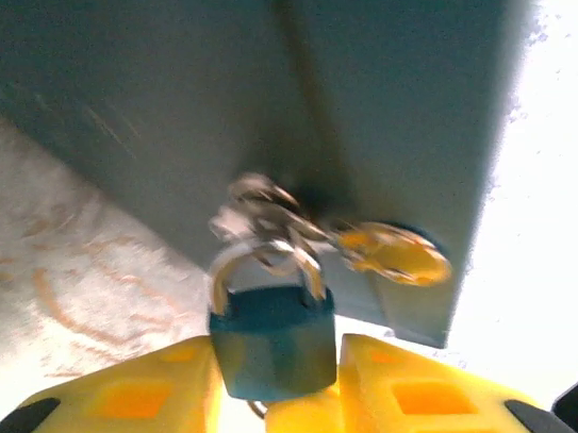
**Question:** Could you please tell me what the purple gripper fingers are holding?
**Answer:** The fingers are yellow, not purple; they hold a padlock.

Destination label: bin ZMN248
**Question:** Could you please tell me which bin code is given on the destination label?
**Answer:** ZMN248

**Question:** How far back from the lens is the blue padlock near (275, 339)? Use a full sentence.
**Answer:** The blue padlock near (275, 339) has a depth from the camera of 81 mm.

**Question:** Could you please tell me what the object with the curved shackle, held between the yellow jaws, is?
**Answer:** A padlock

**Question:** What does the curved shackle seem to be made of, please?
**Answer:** Metal

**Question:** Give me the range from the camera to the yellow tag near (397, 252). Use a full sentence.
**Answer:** The distance from the camera to the yellow tag near (397, 252) is 79 mm.

